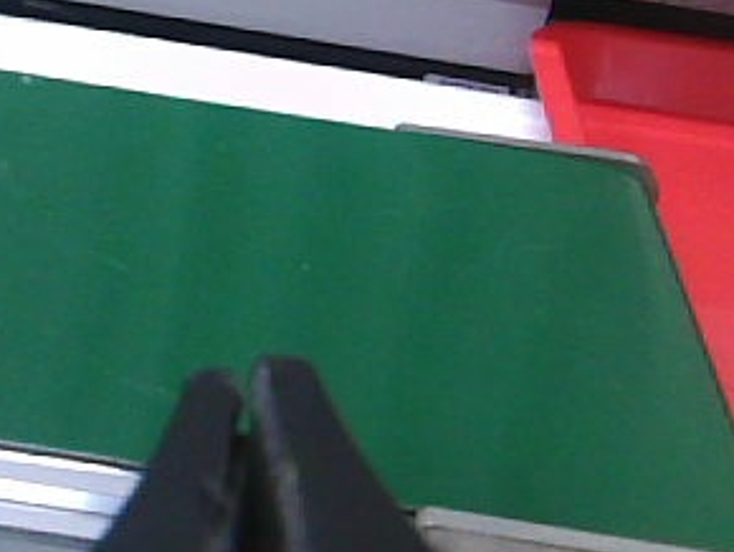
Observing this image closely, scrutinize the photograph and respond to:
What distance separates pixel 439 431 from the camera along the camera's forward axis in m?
0.274

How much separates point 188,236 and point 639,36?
295 mm

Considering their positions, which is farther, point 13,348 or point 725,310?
point 725,310

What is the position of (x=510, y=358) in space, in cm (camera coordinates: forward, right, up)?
(29.8, 3.3, -1.9)

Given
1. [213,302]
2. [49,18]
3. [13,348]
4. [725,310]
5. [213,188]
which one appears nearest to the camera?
[13,348]

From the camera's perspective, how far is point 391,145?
1.197ft

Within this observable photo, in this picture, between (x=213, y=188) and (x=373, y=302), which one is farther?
(x=213, y=188)

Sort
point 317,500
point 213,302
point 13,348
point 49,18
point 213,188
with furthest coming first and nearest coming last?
point 49,18 > point 213,188 > point 213,302 > point 13,348 > point 317,500

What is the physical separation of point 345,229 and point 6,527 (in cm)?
11.8

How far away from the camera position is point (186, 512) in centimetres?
8.8

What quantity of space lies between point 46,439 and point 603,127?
1.152 ft

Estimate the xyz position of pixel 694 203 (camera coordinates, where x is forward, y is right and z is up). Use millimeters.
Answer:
(506, 128, 29)

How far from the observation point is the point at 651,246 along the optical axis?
34.9 centimetres

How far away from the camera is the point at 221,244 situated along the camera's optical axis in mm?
312

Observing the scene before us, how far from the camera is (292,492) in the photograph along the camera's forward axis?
91 millimetres

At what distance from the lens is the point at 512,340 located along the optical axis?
0.304 m

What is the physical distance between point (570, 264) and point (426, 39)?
24.6cm

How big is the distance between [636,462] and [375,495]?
7.73 inches

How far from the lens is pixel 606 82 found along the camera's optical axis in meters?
0.553

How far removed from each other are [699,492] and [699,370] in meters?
0.042

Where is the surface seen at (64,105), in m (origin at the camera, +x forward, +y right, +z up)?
(0.352, -0.087, 0.049)

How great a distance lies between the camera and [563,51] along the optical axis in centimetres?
53.9
